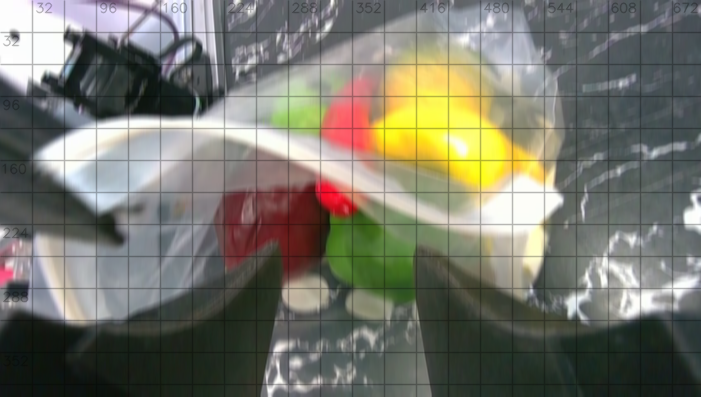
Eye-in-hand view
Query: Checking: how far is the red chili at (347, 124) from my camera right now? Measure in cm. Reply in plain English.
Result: The red chili at (347, 124) sits about 21.0 cm away.
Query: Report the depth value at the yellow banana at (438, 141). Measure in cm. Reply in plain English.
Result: I'd say 17.1 cm.
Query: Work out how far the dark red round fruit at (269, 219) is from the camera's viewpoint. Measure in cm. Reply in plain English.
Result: Depth: 21.7 cm.
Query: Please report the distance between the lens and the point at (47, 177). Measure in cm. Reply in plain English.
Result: Roughly 5.9 cm from the viewpoint.
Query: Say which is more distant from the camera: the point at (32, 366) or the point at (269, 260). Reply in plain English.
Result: The point at (269, 260), by depth.
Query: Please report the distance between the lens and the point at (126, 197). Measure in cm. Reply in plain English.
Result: Its depth is about 6.4 cm.
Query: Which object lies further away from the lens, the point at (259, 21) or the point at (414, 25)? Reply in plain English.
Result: My answer is the point at (259, 21).
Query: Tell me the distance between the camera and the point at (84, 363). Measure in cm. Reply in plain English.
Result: Around 4.4 cm.
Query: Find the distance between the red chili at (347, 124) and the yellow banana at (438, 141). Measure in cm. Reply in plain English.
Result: Looks like 6.1 cm.
